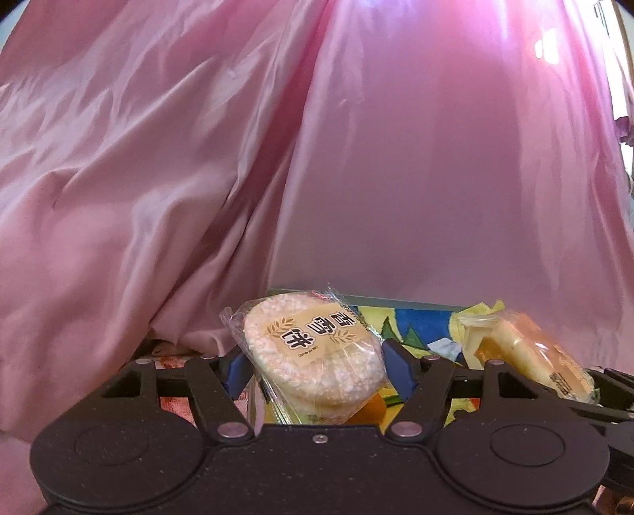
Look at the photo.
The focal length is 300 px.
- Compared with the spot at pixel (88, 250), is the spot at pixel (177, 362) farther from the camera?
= yes
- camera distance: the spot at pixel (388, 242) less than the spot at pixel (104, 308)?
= no
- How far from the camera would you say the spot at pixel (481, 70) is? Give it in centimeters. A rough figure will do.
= 39
